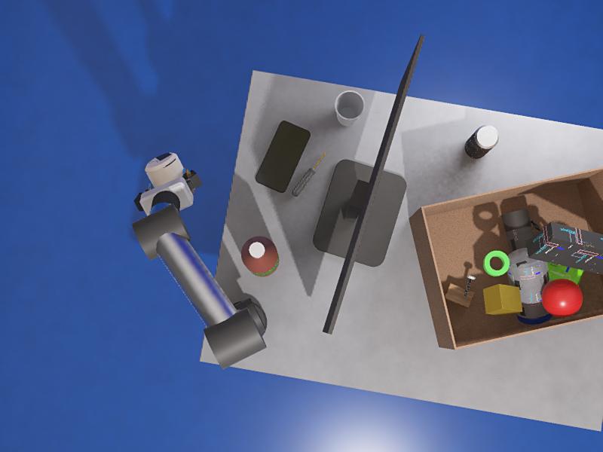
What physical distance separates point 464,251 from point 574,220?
26.3cm

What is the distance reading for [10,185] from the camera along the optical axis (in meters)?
2.868

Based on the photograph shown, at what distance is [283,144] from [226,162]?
0.718 meters

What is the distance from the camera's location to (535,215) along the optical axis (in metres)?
2.176

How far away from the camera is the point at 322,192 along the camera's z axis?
7.160ft

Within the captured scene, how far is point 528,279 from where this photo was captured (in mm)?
1994

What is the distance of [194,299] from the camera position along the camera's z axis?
63.45 inches

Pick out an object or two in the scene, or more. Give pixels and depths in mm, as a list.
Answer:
- screwdriver (305, 179): 2168 mm
- cup (349, 107): 2198 mm

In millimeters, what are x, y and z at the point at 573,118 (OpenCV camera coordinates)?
(831, -328, 2897)

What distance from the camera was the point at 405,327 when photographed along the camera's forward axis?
215.1 centimetres

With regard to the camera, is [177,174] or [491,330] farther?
[491,330]

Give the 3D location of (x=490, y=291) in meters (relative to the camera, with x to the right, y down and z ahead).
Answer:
(0.397, 0.137, 1.994)

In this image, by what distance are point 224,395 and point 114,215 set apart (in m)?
0.636

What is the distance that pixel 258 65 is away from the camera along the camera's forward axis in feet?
9.547

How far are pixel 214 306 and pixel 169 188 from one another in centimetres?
32.8

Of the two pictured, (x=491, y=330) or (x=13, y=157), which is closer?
(x=491, y=330)

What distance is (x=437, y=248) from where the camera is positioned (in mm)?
2167
